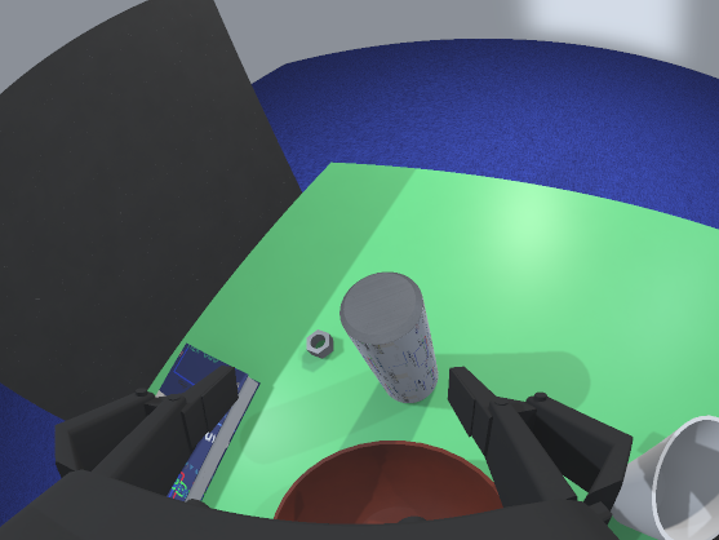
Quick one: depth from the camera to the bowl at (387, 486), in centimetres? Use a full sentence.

The distance between the lens and the bowl at (387, 486) is 22.3 cm.

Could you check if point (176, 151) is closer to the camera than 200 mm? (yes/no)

no

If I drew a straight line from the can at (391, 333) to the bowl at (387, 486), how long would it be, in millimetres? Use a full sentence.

Taking depth into account, the can at (391, 333) and the bowl at (387, 486) are 149 mm apart.

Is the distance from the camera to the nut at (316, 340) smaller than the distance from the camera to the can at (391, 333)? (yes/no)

no

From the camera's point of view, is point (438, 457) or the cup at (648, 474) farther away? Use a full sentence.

From the camera's viewpoint, the farther of the cup at (648, 474) and point (438, 457) is point (438, 457).

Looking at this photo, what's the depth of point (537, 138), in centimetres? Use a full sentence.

From where the picture was taken, point (537, 138) is about 148.1 cm away.

